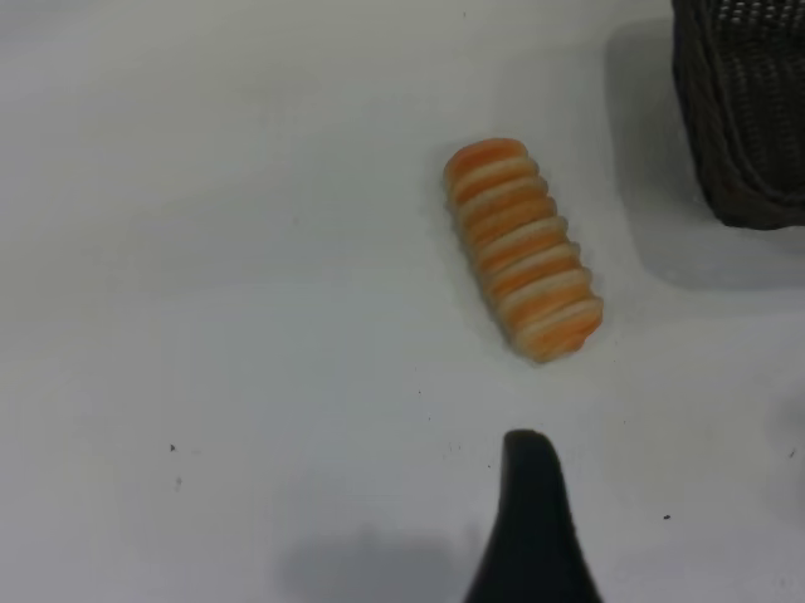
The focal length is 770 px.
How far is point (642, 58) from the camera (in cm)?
54.6
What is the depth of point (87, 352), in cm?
48.4
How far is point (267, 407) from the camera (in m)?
0.475
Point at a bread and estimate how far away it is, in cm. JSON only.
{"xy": [532, 275], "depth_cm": 45.7}
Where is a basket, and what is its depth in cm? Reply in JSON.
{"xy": [738, 49], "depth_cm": 53.1}
